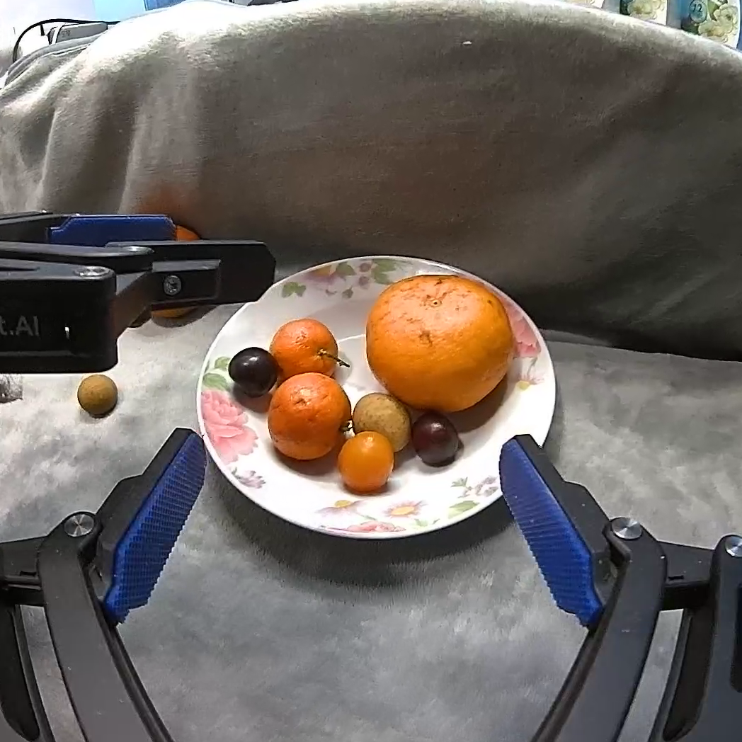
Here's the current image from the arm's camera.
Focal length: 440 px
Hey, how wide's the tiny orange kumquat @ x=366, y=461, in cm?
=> 2.4 centimeters
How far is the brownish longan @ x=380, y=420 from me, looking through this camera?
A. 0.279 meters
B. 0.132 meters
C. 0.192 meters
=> C. 0.192 meters
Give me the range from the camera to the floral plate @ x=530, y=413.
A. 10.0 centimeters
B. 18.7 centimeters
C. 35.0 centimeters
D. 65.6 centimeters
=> B. 18.7 centimeters
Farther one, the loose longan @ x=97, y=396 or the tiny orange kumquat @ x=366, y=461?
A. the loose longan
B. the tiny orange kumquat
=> A. the loose longan
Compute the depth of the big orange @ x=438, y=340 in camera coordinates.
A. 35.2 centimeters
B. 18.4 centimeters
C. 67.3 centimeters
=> B. 18.4 centimeters
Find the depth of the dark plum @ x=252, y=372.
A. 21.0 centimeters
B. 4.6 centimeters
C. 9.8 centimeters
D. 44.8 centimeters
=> A. 21.0 centimeters
